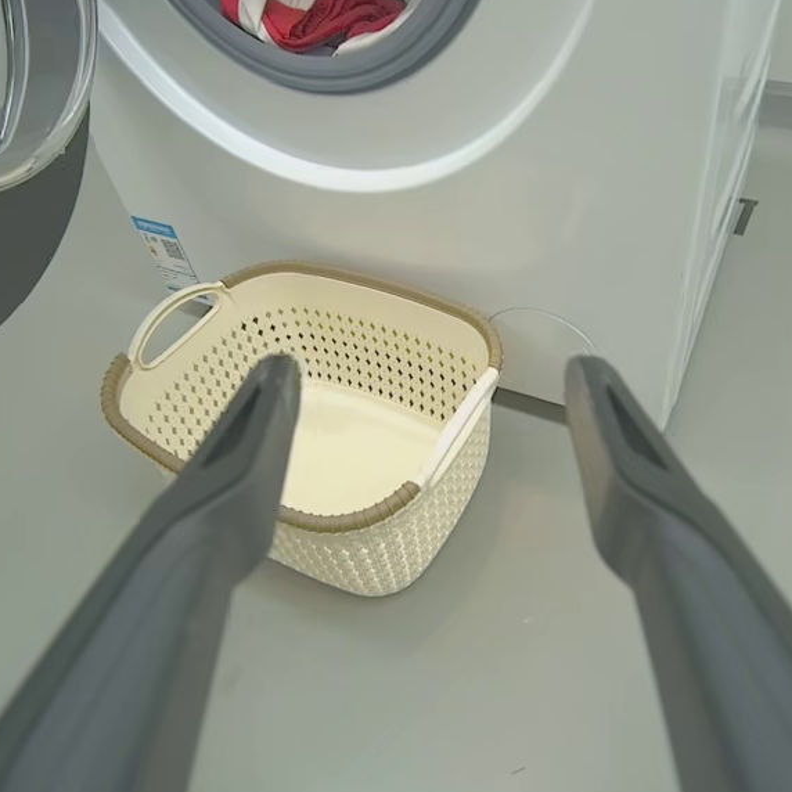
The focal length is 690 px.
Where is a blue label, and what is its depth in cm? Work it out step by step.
Position in the image: (164, 237)
Edges: (151, 220), (185, 285)
Span in the image = √((185 − 151)² + (285 − 220)²) = 73 px
Physical span ≈ 7.9 cm
Distance = focal length × physical span ÷ span in the image = 690 × 7.9 ÷ 73 = 74.7 cm
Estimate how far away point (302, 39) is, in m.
0.537
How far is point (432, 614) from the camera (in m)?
0.525
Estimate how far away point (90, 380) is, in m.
0.769
